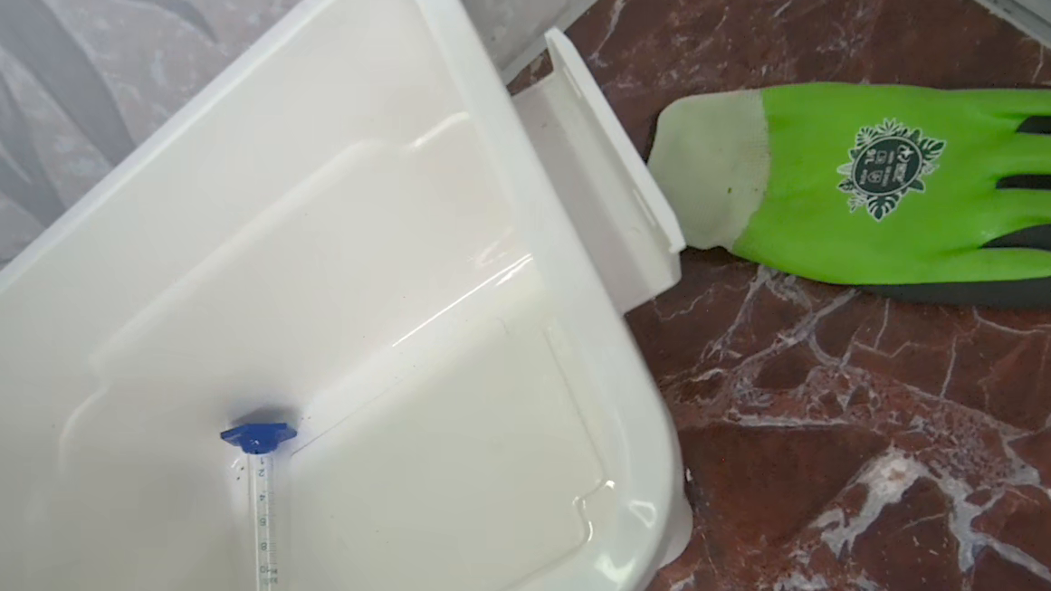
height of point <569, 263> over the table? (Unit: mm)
Around 174 mm

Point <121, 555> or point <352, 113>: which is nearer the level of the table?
Point <121, 555>

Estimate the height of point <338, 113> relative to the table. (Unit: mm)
Around 137 mm

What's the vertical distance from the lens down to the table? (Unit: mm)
Around 302 mm

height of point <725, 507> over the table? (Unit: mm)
Around 0 mm

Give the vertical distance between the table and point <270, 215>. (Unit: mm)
Around 120 mm

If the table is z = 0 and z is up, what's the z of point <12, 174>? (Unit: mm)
Around 146 mm

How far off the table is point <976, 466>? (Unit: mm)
Around 0 mm

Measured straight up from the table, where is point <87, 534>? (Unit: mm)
Around 93 mm

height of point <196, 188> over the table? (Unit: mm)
Around 150 mm

